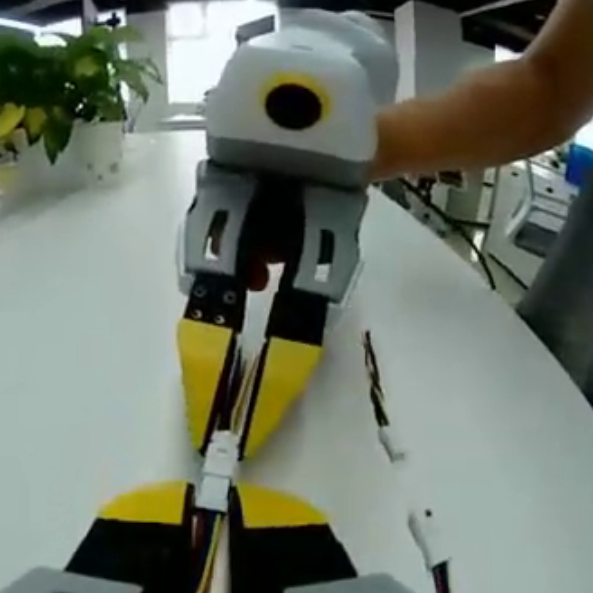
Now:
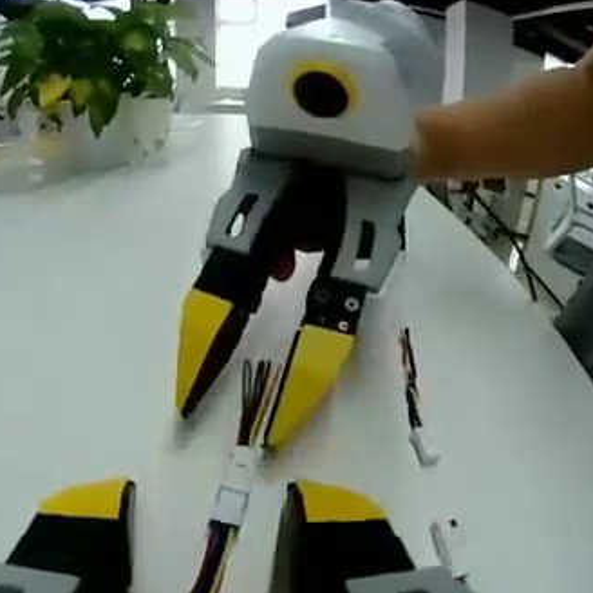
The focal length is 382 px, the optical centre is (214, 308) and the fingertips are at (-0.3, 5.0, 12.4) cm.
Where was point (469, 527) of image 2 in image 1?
[442, 518]
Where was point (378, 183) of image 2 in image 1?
[336, 192]
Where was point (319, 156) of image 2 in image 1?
[287, 168]
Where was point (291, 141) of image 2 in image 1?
[263, 155]
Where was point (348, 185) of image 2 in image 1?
[305, 194]
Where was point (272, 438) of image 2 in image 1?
[248, 449]
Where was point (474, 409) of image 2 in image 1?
[440, 402]
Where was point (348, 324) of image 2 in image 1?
[313, 335]
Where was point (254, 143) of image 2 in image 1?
[218, 158]
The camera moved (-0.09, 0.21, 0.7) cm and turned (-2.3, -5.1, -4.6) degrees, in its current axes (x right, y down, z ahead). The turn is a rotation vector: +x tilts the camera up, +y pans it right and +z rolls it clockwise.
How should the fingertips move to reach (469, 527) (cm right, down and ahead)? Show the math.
Match in image 1: (442, 518)
Lens distortion: too large to triangulate
Estimated depth ≈ 10.7 cm
Right of the camera ≈ 10.1 cm
Down from the camera ≈ 8.6 cm
Offset = (right, down, depth) - fingertips = (10.1, 8.6, 10.7) - (-0.3, 5.0, 12.4) = (10.4, 3.6, -1.7) cm
If I closed now, would that point be between the fingertips? no
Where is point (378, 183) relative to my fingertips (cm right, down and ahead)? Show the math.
Match in image 1: (336, 192)
Lens distortion: too large to triangulate
Estimated depth ≈ 16.3 cm
Right of the camera ≈ 7.8 cm
Down from the camera ≈ -6.0 cm
Offset = (right, down, depth) - fingertips = (7.8, -6.0, 16.3) - (-0.3, 5.0, 12.4) = (8.1, -11.0, 3.9) cm
If I closed now, would that point be between the fingertips? no
